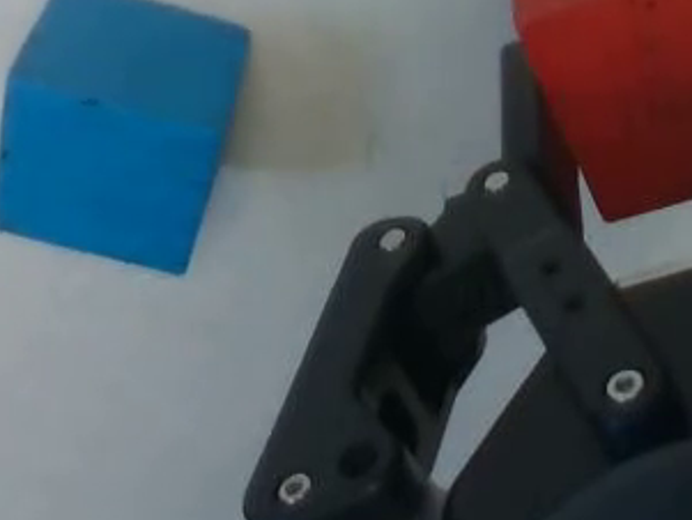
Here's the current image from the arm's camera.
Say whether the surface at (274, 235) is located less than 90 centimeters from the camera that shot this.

yes

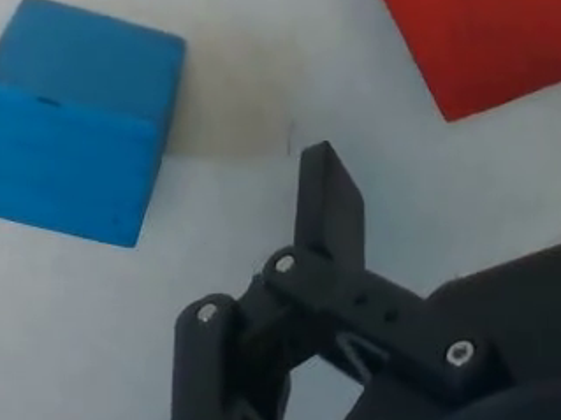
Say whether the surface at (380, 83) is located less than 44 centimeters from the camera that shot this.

yes

